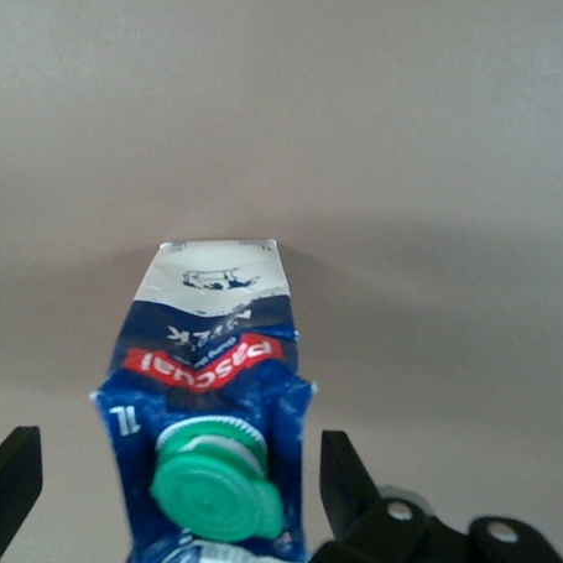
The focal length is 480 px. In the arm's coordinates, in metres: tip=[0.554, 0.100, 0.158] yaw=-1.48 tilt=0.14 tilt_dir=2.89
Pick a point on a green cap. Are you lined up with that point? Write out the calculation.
Green cap: at (212, 488)
Going straight down, the gripper lands at: (185, 442)
Offset right in the picture ≈ 0.011 m
Offset up in the picture ≈ 0.013 m (measured parallel to the ground, though from here the point appears below the landing spot)
Picture right, in the arm's axes = (cos(yaw), sin(yaw)) = (cos(-1.48), sin(-1.48)) = (0.091, -0.996)
Picture up, in the arm's axes = (-sin(yaw), cos(yaw)) = (0.996, 0.091)
Move = offset right × picture right + offset up × picture up = 0.011 × (0.091, -0.996) + 0.013 × (0.996, 0.091) = (0.014, -0.010) m
New position = tip + move = (0.554, 0.100) + (0.014, -0.010) = (0.568, 0.090) m
Distance to move = √(0.014² + (-0.010)²) = 0.017 m
Lined up (within 0.02 m)? 0.017 < 0.02, so yes
